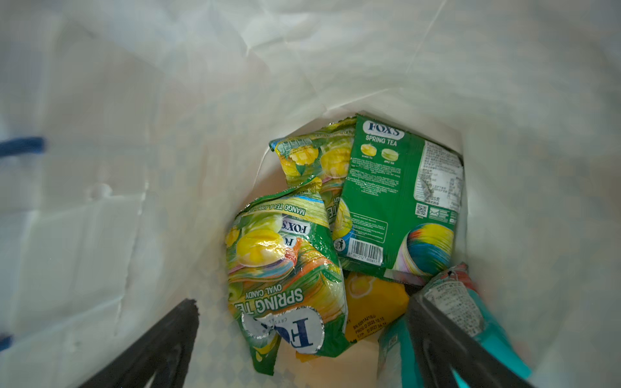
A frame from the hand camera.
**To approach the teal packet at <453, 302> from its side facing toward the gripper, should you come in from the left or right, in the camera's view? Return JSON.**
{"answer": "left"}

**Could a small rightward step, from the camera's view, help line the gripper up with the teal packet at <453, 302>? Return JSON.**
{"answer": "yes"}

